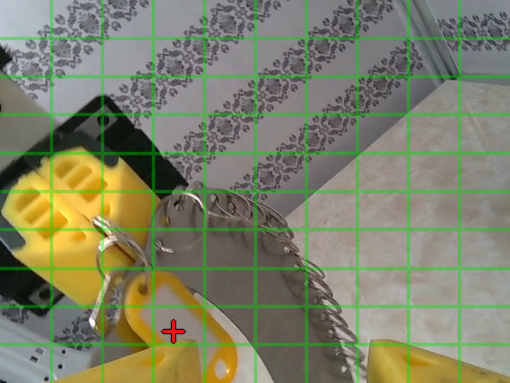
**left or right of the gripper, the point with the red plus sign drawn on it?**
left

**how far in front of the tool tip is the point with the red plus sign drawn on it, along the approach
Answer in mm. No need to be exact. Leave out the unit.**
35

